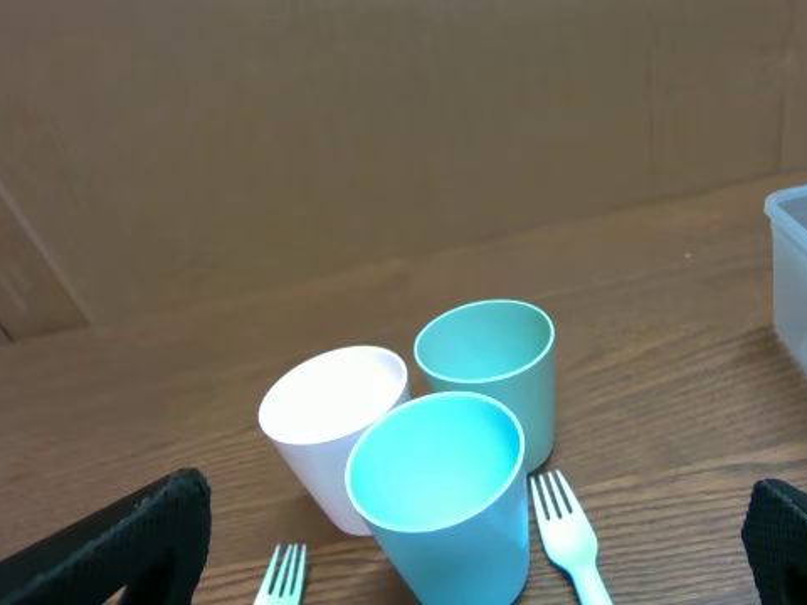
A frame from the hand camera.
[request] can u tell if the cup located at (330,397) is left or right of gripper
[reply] left
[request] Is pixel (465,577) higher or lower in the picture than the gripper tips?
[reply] Lower.
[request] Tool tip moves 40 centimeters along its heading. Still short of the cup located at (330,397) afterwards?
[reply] No.
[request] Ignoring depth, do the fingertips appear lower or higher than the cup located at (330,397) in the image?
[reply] Lower.
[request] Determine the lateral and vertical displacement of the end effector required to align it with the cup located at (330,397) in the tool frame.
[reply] 8.4 centimeters left and 10.7 centimeters down.
